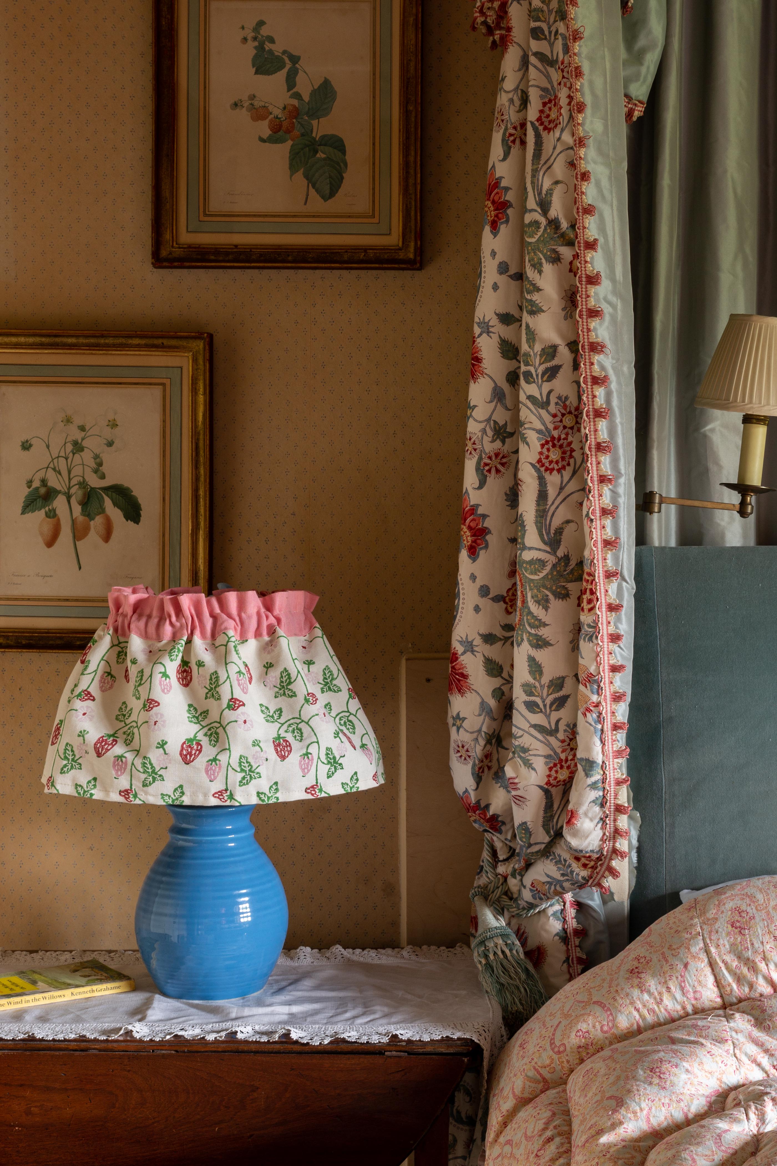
[INFO] the green tassel major axis length: 0.15 m
[INFO] the table lamp located at (x=210, y=762) width (real): 0.37 m
[INFO] the green tassel located at (x=506, y=969) to the table lamp located at (x=210, y=762) straight line: 0.43 m
[INFO] the green tassel width across: 0.06 m
